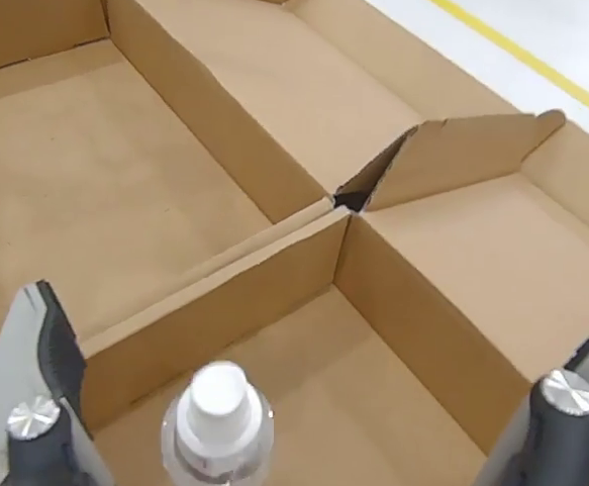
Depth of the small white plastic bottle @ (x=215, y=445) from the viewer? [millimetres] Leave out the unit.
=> 145
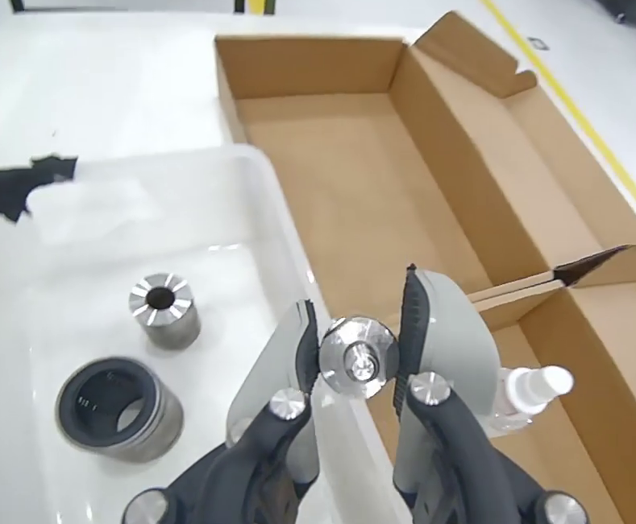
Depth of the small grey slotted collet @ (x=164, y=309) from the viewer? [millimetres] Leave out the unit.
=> 273
